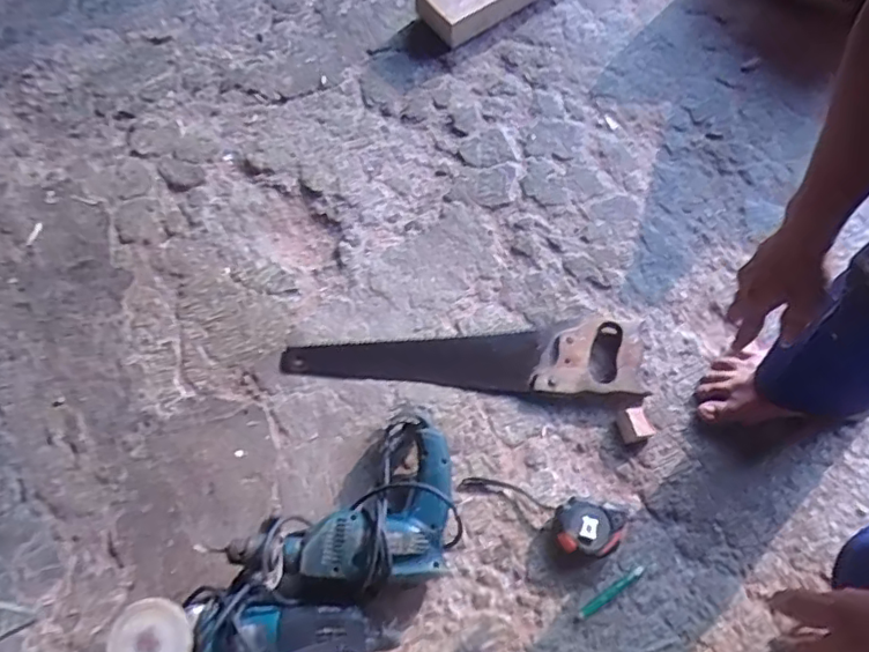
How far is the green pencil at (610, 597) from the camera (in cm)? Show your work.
Opposite edges: (575, 619), (644, 567)
Actual size across the line of sight ≈ 10.9 cm
Size in pixels = √((644 - 575)² + (619 - 567)²) = 86 px
Focal length ≈ 650 px
Distance from the camera = focal length · actual size / size in pixels = 650 · 10.9 / 86 = 82.4 cm
